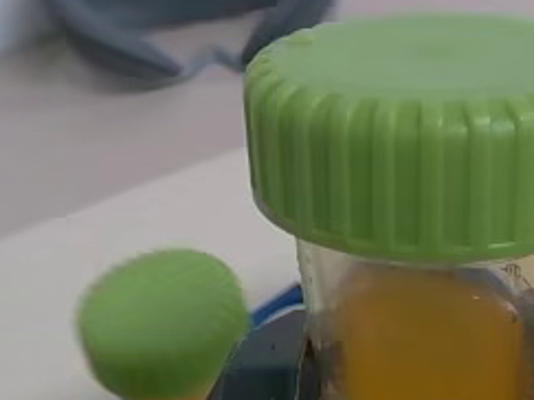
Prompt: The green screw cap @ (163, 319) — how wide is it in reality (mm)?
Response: about 35mm

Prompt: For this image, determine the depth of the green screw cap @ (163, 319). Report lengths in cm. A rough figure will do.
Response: about 18cm

